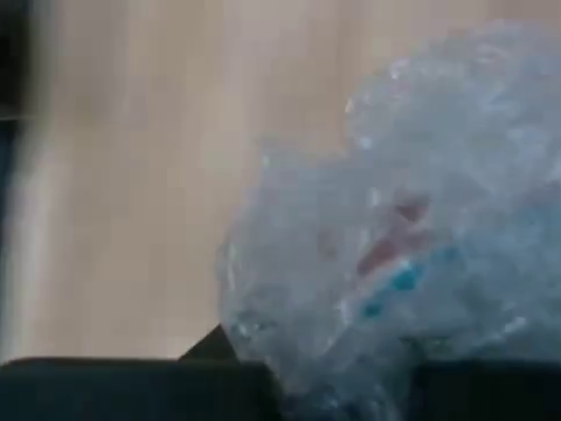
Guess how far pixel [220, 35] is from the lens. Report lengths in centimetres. It's about 16.4 cm away.
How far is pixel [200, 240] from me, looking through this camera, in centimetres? 15.5 cm, roughly.
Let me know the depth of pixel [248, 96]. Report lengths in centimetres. Roughly 16.2 cm from the viewpoint.
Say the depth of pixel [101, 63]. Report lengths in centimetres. Roughly 16.1 cm from the viewpoint.
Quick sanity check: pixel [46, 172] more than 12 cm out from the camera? yes
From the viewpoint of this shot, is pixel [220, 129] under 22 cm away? yes
